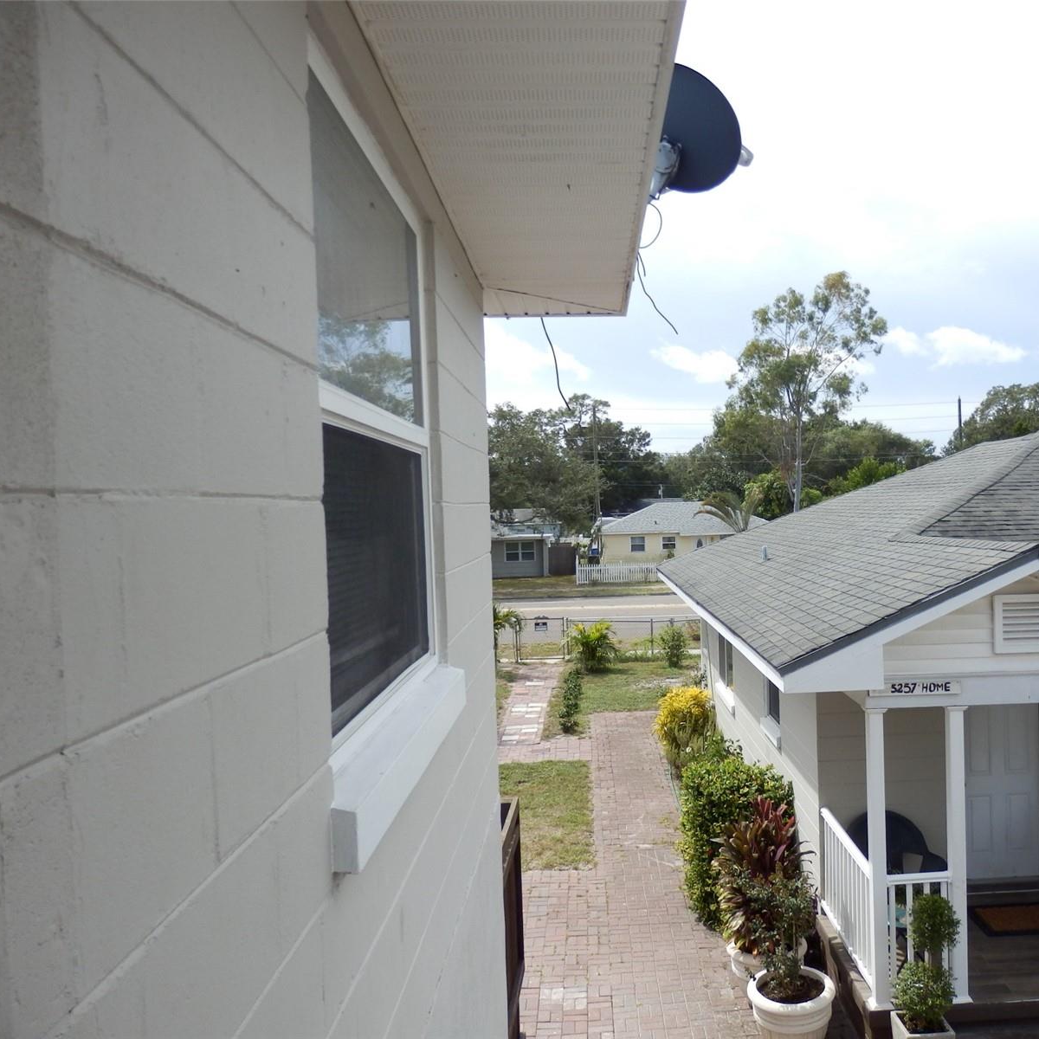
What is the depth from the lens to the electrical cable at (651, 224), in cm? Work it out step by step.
Opposite edges: (653, 198), (643, 252)
True span across the line of sight ≈ 19.4 cm
Span in pixels = √((653 − 643)² + (252 − 198)²) = 55 px
Focal length ≈ 1000 px
Depth = focal length × true span ÷ span in pixels = 1000 × 19.4 ÷ 55 = 352.7 cm
